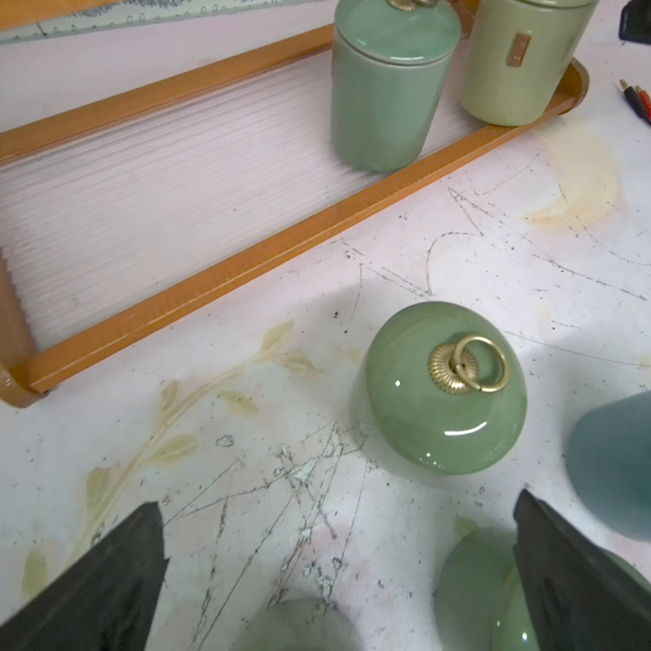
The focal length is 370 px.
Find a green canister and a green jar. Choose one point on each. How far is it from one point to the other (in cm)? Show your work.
Green canister: at (394, 37), depth ≈ 21.3 cm
Green jar: at (445, 387), depth ≈ 15.5 cm
Offset in the image plane ≈ 18.1 cm
Depth offset = 21.3 - 15.5 = 5.8 cm
Straight-line distance = √(offset in the image plane² + depth offset²) = √(18.1² + 5.8²) = 19.0 cm
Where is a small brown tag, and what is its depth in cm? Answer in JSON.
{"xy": [521, 42], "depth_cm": 25.7}
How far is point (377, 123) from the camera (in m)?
0.25
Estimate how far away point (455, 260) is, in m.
0.28
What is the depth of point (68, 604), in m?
0.06
